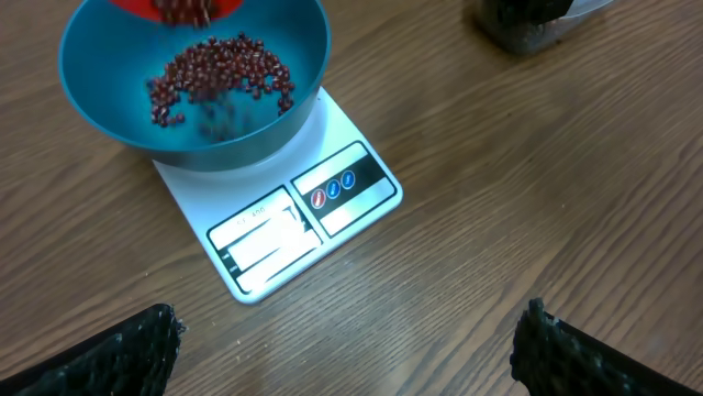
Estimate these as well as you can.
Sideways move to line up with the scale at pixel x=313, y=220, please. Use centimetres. 2.9 cm to the left, approximately.
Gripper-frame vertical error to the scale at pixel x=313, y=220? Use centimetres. Shift 6.2 cm down.
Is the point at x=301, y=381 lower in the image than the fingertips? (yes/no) Yes.
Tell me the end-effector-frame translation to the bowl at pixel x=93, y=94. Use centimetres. The gripper should go 16.6 cm to the left, 3.3 cm up and 16.3 cm forward.
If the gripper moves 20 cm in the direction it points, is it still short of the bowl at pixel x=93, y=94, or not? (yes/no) No
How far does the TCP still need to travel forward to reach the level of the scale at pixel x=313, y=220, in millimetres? The scale at pixel x=313, y=220 is 167 mm ahead.
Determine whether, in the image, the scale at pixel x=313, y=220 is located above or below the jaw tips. In the image, the scale at pixel x=313, y=220 is above the jaw tips.
